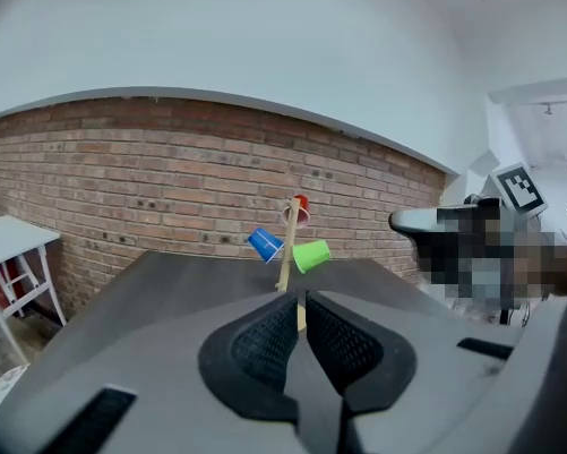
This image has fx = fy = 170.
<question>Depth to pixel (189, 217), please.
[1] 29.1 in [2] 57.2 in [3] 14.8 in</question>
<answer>[1]</answer>
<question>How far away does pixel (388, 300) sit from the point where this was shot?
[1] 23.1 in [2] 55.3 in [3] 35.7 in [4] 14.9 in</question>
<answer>[1]</answer>
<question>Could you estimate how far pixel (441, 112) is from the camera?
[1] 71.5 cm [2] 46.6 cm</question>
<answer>[1]</answer>
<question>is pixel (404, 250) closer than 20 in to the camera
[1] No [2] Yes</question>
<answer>[1]</answer>
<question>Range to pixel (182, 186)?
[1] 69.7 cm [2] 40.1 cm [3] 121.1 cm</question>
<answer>[1]</answer>
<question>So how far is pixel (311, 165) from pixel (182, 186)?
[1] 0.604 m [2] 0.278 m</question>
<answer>[1]</answer>
